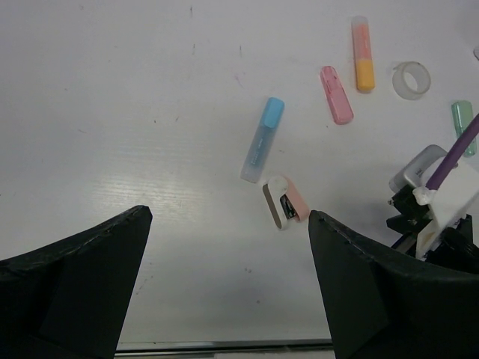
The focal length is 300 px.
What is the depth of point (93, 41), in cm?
37.5
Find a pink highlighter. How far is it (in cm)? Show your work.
Pixel: (340, 106)
Edges: (326, 65), (346, 124)
Size in the image = sqrt((346 - 326)^2 + (124 - 65)^2) = 62 px
True size ≈ 8.9 cm
Depth = focal length * true size / size in the image = 300 * 8.9 / 62 = 43.1 cm
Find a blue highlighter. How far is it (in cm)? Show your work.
Pixel: (263, 138)
Edges: (248, 180), (278, 99)
Size in the image = sqrt((278 - 248)^2 + (180 - 99)^2) = 86 px
True size ≈ 11.4 cm
Depth = focal length * true size / size in the image = 300 * 11.4 / 86 = 39.8 cm
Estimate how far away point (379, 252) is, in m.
0.09
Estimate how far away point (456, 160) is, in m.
0.19
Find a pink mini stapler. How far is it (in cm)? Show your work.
Pixel: (287, 203)
Edges: (274, 176), (292, 217)
Size in the image = sqrt((292 - 274)^2 + (217 - 176)^2) = 45 px
True size ≈ 5.5 cm
Depth = focal length * true size / size in the image = 300 * 5.5 / 45 = 36.7 cm
